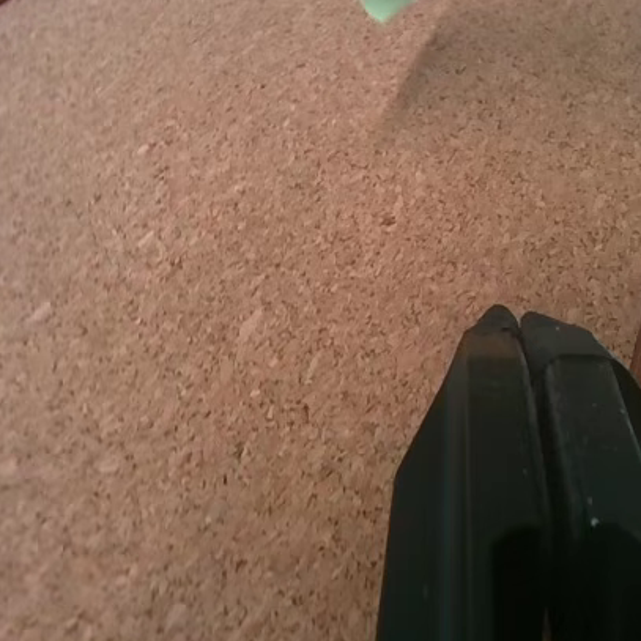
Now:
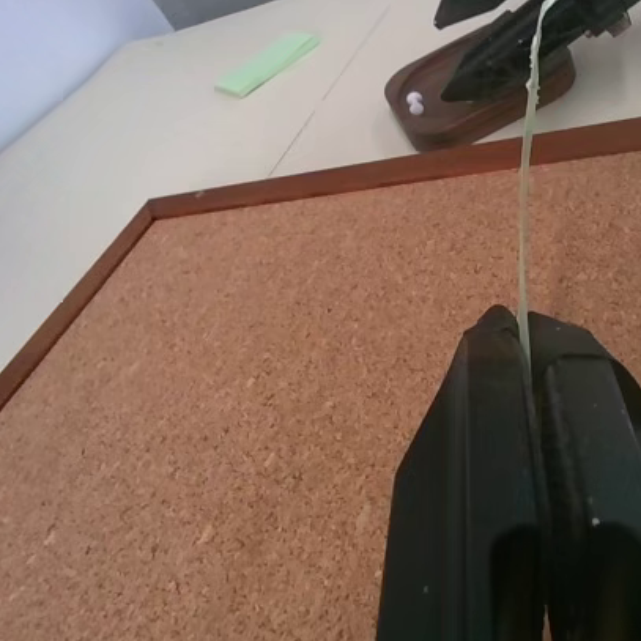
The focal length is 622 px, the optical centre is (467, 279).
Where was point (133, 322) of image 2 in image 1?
[11, 63]
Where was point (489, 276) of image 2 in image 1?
[473, 79]
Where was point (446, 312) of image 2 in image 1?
[411, 109]
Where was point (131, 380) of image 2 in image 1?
out of view
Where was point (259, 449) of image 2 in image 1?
[136, 226]
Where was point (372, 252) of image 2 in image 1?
[332, 32]
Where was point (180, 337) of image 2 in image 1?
[67, 88]
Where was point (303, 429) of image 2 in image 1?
[198, 211]
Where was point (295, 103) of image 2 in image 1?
out of view
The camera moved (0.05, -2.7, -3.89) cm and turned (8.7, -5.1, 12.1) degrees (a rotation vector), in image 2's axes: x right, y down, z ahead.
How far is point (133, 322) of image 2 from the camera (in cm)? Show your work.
In image 1: (11, 63)
Lens distortion: too large to triangulate
Estimated depth ≈ 26.1 cm
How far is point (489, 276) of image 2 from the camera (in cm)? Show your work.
In image 1: (473, 79)
Lens distortion: small
Corrected for the turn = (473, 79) rotated by (-8.7, 5.1, -12.1) degrees = (496, 176)
Disparity in y = 176 - 276 = -100 px
Pixels from centre = 176 - 279 = -103 px
Depth = (focal length * move down - pixels from centre * move ahead) / disparity = (622 * (-2.7) - (-103) * (-3.89)) / (-100) = (-1679.4 - 400.67) / (-100) = -2080.07 / (-100) = 20.8 cm
